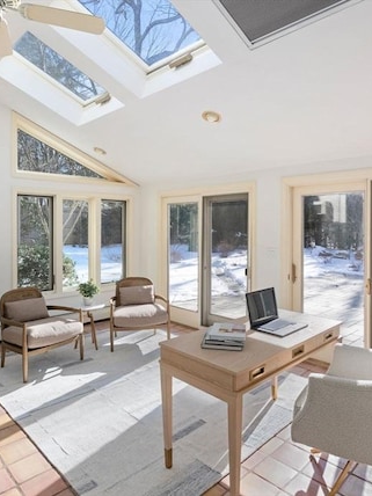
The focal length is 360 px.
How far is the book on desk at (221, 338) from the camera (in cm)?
220.7
